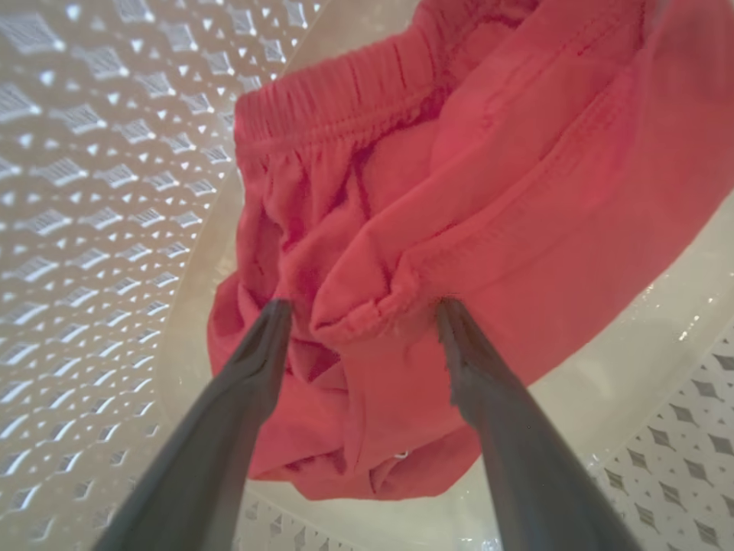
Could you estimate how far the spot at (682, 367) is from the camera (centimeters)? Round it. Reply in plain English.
The distance between the lens and the spot at (682, 367) is 14 cm.
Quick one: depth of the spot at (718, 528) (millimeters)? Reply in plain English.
In this image, the depth of the spot at (718, 528) is roughly 113 mm.
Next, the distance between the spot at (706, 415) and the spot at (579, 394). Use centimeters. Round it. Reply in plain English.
The vector from the spot at (706, 415) to the spot at (579, 394) has a length of 4 cm.
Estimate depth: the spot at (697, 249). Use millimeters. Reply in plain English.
The spot at (697, 249) appears at a camera distance of 132 mm.
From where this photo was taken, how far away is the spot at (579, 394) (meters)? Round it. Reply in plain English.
The z-distance from the camera to the spot at (579, 394) is 0.15 m.
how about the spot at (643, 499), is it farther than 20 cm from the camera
Nope
